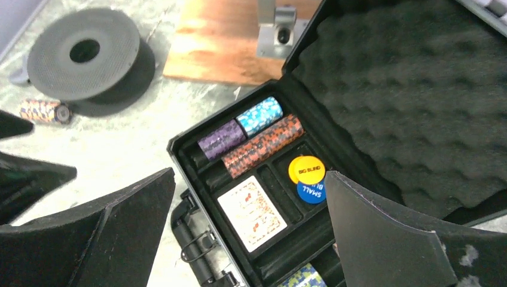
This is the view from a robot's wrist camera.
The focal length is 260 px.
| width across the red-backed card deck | 2.6 inches. |
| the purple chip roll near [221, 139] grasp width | 1.5 inches. |
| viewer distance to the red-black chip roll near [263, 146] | 15.6 inches. |
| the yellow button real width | 1.9 inches. |
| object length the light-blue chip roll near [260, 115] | 2.7 inches. |
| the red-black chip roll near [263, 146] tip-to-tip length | 5.2 inches. |
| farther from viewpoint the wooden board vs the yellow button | The wooden board. |
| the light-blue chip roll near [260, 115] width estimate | 1.6 inches. |
